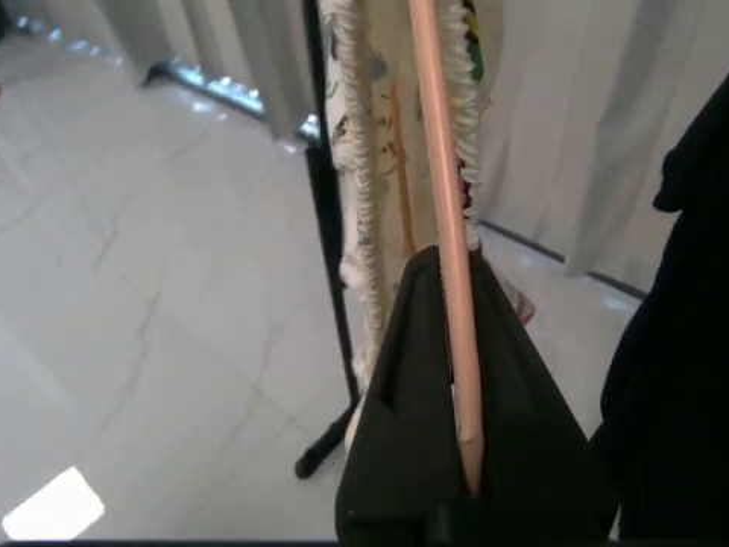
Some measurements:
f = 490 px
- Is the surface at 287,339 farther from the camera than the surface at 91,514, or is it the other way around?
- The surface at 287,339.
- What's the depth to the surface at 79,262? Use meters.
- 1.67 metres.
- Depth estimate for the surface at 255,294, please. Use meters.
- 1.52 metres.
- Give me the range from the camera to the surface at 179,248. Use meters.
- 1.69 metres.
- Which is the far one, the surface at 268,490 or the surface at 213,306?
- The surface at 213,306.
